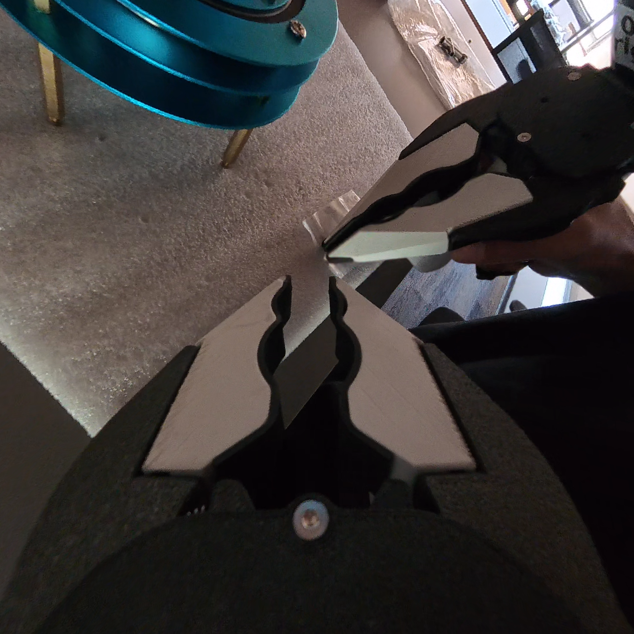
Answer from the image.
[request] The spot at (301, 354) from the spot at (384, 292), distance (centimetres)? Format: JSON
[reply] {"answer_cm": 8.4}
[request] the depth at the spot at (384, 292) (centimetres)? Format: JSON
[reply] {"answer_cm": 22.1}
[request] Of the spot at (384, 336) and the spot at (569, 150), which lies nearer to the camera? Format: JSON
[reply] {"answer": "spot at (384, 336)"}
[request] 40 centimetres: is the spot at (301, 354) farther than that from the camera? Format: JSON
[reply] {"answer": false}
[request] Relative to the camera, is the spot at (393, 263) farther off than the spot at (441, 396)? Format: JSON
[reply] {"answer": true}
